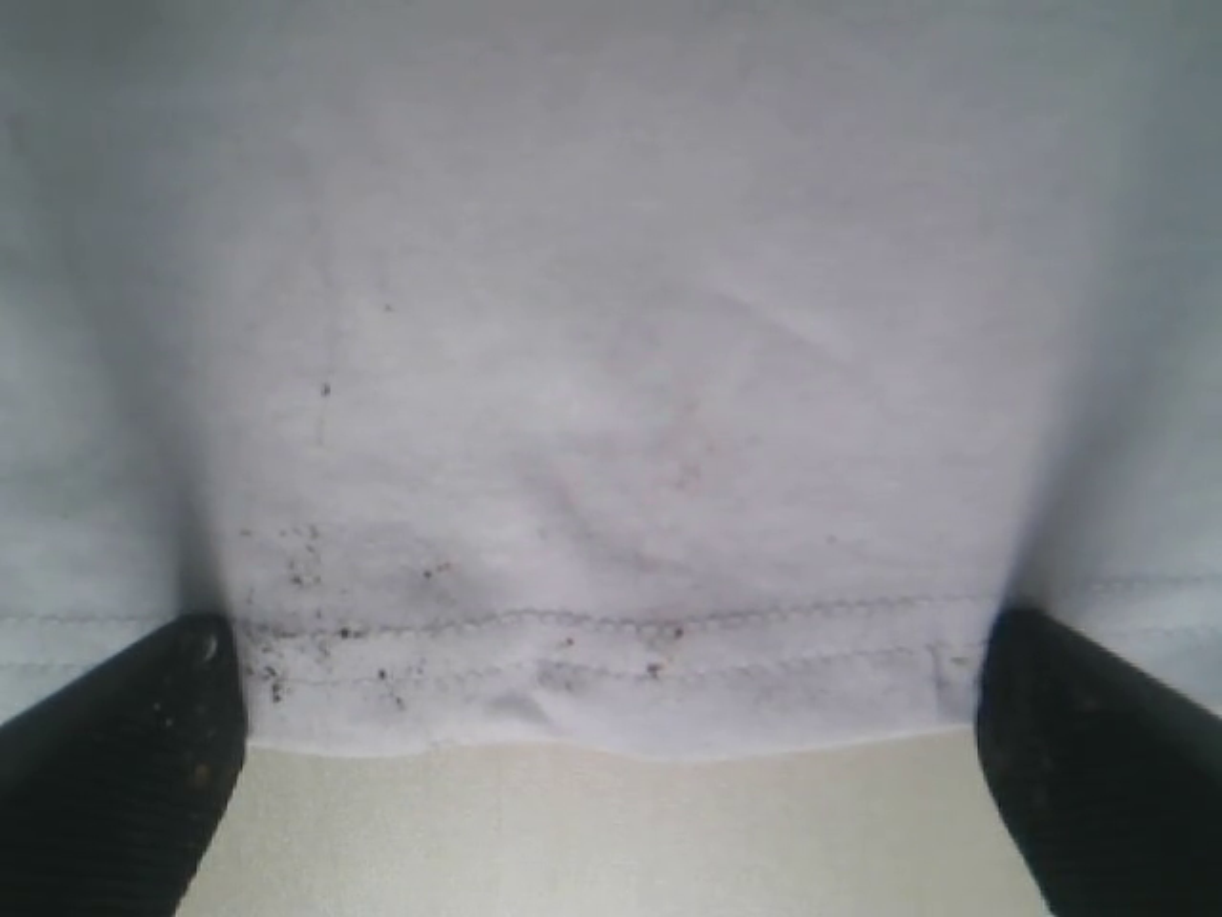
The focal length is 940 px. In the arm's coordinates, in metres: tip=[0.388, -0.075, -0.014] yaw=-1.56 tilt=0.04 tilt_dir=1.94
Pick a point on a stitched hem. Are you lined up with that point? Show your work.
Stitched hem: pixel (611, 661)
Spot straight below the gripper: (620, 667)
Gap right in the picture ≈ -0.001 m
Gap up in the picture ≈ 0.001 m
Picture right, in the arm's axes = (cos(yaw), sin(yaw)) = (cos(-1.56), sin(-1.56)) = (0.011, -1.000)
Picture up, in the arm's axes = (-sin(yaw), cos(yaw)) = (1.000, 0.011)
Move = gap right × picture right + gap up × picture up = -0.001 × (0.011, -1.000) + 0.001 × (1.000, 0.011) = (0.001, 0.001) m
Goal = tip + move = (0.388, -0.075) + (0.001, 0.001) = (0.389, -0.074) m
Distance to move = √(0.001² + 0.001²) = 0.001 m
Lined up (within 0.02 m)? 0.001 < 0.02, so yes
